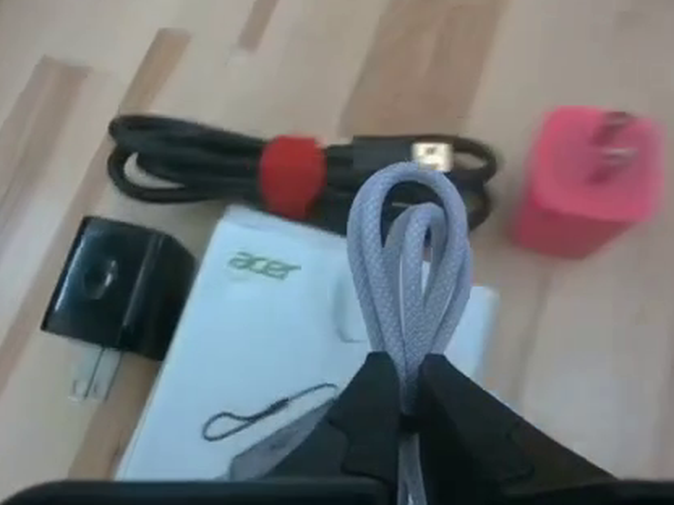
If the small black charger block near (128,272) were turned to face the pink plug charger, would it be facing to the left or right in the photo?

right

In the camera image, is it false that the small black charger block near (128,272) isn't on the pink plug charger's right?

no

